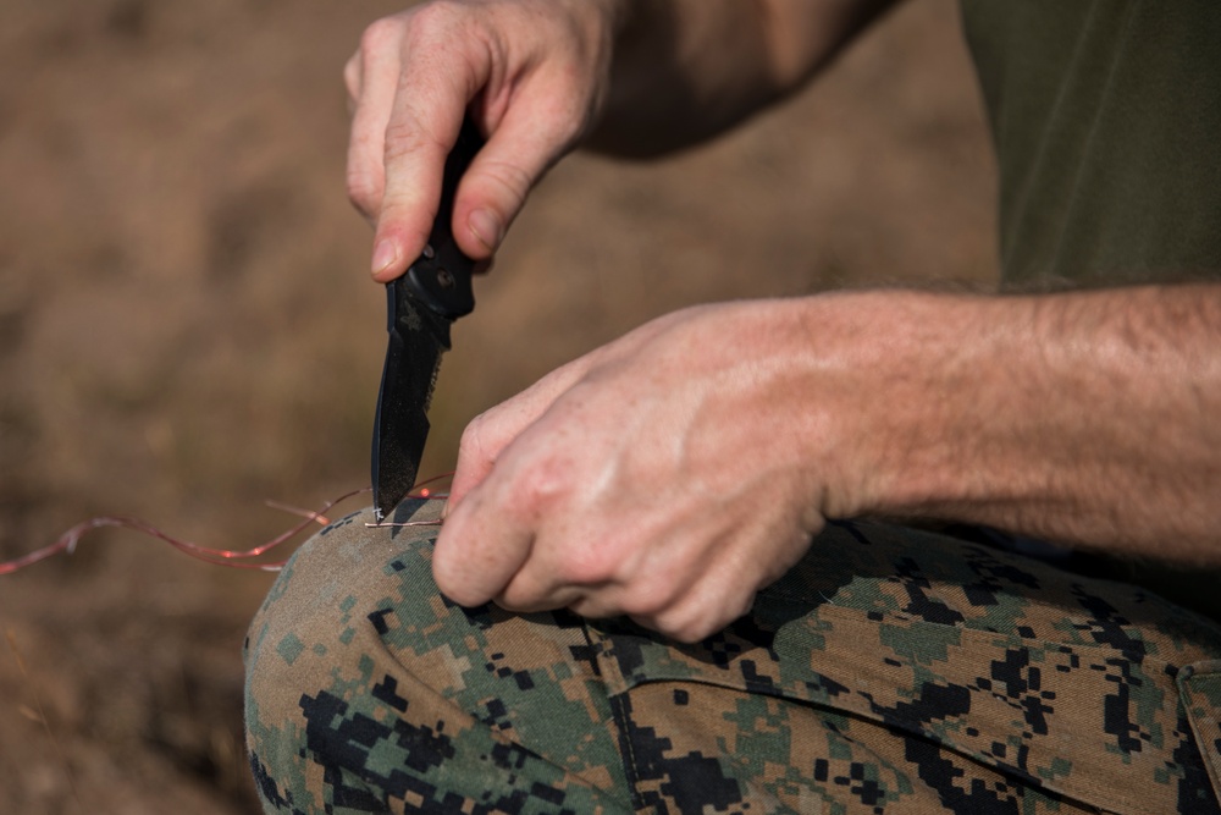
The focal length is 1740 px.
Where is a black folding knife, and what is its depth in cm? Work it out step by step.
Position in the image: (420, 337)
Edges: (380, 521), (468, 117)
Span in pixels = sqrt((468 - 380)^2 + (521 - 117)^2) = 413 px
Real span: about 12.3 cm
Distance = focal length * real span / span in pixels = 1740 * 12.3 / 413 = 51.8 cm
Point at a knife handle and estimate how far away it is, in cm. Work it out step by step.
Position in the image: (442, 251)
Edges: (437, 312), (467, 116)
Span in pixels = sqrt((467 - 437)^2 + (312 - 116)^2) = 198 px
Real span: about 6.1 cm
Distance = focal length * real span / span in pixels = 1740 * 6.1 / 198 = 53.6 cm
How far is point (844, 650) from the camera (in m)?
0.484
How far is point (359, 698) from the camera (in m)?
0.463
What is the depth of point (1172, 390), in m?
0.444
